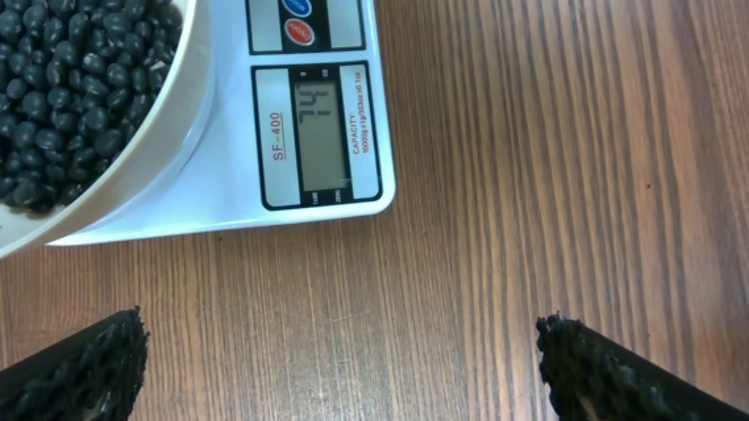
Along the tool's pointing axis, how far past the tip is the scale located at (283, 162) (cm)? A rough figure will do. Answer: about 11 centimetres
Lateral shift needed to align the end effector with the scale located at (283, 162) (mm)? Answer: 32 millimetres to the left
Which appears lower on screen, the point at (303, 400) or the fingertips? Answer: the point at (303, 400)
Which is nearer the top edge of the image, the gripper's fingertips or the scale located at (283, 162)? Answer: the scale located at (283, 162)
